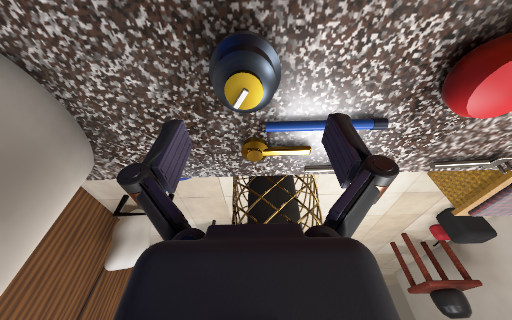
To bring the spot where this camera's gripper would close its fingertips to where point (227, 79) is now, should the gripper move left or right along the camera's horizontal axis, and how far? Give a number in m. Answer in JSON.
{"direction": "left", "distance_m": 0.021}

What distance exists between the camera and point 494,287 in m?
2.231

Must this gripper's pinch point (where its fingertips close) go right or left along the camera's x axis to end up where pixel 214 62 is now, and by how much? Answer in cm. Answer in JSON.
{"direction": "left", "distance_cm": 3.5}

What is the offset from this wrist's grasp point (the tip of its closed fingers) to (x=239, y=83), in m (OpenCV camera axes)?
(-0.012, -0.036, 0.006)

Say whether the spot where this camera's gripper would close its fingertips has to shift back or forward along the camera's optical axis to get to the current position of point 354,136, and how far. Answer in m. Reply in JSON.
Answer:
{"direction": "back", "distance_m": 0.029}

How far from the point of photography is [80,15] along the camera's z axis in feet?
0.490

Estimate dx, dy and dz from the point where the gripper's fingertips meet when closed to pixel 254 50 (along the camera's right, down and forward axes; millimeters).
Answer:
(-1, -60, 5)

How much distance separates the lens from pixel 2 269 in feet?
0.527

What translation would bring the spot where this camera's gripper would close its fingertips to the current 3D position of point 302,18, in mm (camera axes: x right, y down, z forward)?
(37, -92, 16)

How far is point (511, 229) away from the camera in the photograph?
2.063 meters

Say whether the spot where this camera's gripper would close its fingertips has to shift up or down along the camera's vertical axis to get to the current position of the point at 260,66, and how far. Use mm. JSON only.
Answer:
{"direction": "up", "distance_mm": 48}

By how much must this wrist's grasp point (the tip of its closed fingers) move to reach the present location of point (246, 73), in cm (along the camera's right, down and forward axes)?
(-0.7, -4.1, 0.1)

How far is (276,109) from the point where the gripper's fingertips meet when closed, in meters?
0.085

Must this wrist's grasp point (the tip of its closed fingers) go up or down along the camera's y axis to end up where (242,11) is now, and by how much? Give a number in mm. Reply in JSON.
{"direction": "up", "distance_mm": 95}

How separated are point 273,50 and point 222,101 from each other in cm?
5.9

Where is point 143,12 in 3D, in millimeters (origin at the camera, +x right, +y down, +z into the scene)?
(-88, -116, 148)

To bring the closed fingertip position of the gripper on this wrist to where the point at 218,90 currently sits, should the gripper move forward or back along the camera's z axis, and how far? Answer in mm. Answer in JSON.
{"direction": "forward", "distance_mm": 19}

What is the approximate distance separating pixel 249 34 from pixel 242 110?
5.7 cm

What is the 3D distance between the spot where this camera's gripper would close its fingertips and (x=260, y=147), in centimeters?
10.1

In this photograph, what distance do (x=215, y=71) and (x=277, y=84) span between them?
0.058 metres
